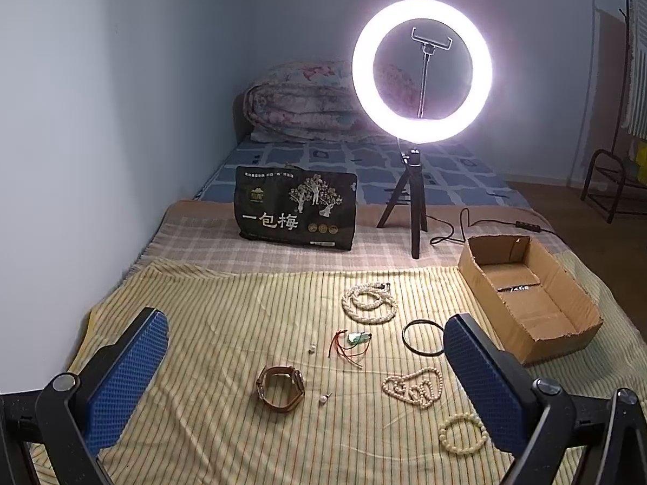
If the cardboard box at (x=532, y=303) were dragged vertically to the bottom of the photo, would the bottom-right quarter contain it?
yes
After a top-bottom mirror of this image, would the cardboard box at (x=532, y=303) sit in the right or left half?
right
